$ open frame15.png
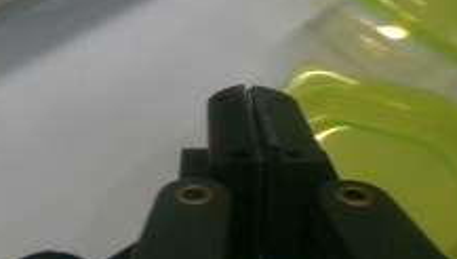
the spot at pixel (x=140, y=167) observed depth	0.212 m
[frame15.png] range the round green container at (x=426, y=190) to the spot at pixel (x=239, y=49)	0.120 m
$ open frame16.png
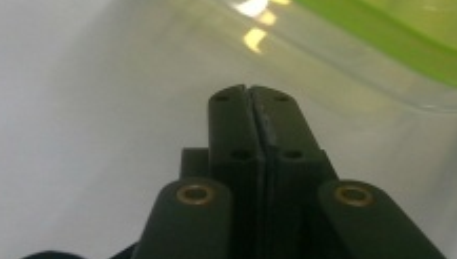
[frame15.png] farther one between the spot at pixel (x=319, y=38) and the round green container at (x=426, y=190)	The spot at pixel (x=319, y=38)
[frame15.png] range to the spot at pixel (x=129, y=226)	0.196 m
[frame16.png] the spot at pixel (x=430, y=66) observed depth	0.132 m
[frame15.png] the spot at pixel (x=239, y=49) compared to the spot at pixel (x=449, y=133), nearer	The spot at pixel (x=449, y=133)
